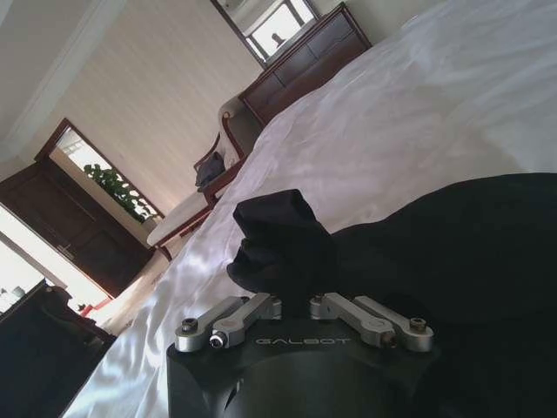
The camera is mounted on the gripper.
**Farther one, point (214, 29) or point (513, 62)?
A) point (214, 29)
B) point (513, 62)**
A

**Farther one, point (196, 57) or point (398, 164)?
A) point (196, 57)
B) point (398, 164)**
A

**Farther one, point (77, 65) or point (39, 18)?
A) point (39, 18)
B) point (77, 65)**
B

